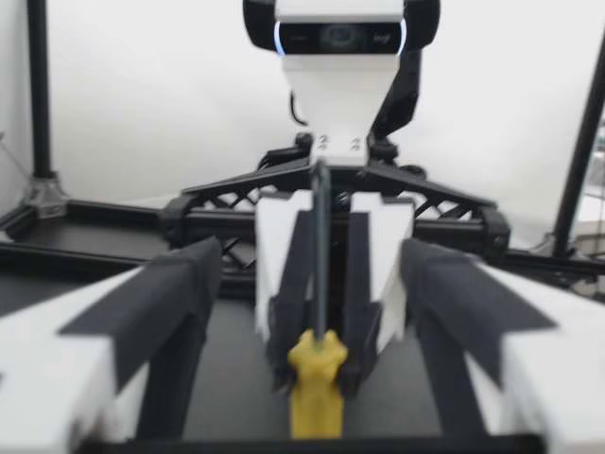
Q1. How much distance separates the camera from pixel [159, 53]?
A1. 33.2 in

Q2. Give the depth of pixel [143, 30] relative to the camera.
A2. 32.6 in

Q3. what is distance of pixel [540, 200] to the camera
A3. 34.6 in

